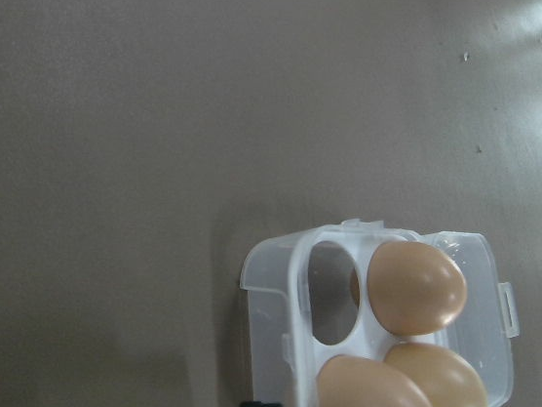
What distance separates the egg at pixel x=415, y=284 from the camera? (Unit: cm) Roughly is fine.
Depth: 19 cm.
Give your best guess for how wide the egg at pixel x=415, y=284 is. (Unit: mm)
I'd put it at 41 mm.
